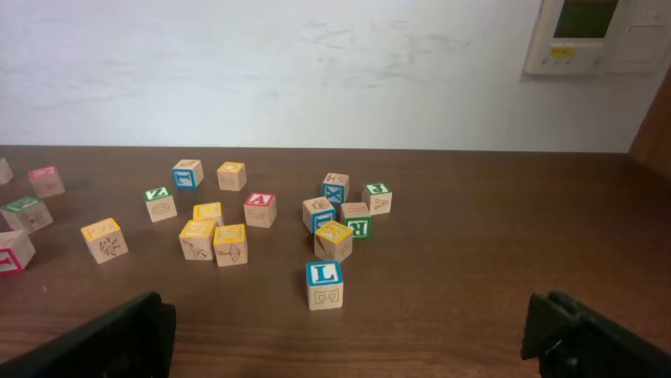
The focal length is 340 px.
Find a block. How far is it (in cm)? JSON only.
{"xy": [325, 273], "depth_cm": 30.4}
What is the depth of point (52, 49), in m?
0.544
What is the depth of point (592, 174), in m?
0.558
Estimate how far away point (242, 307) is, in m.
0.308
